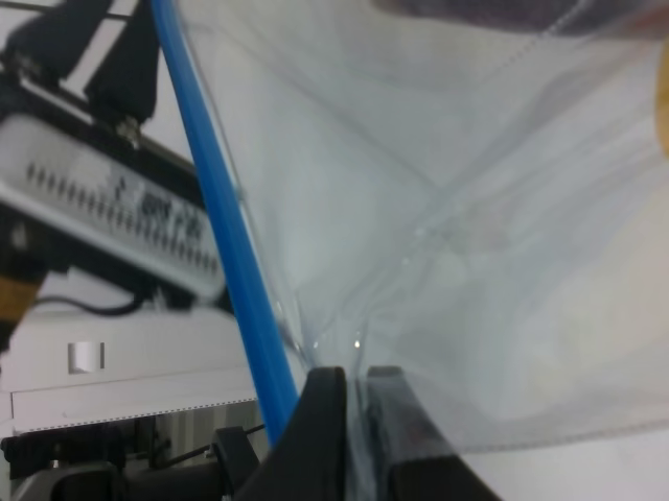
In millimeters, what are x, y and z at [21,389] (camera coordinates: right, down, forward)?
(-667, 293, 1360)

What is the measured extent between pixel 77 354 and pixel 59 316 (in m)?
0.097

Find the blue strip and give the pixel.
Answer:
(225, 239)

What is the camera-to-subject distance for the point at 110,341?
4.604 feet

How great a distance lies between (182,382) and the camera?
150.1 centimetres

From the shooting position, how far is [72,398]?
1408mm

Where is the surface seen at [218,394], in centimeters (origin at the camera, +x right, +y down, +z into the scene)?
(-28.6, 34.6, 155.0)

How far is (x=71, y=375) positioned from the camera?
54.83 inches

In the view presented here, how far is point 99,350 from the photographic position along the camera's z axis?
140.2 centimetres

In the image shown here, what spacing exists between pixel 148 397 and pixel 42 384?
1426mm

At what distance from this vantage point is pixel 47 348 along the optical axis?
135.5 cm

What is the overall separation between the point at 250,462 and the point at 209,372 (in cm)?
96.7

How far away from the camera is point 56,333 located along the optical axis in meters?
1.353

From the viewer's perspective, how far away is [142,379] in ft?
0.345
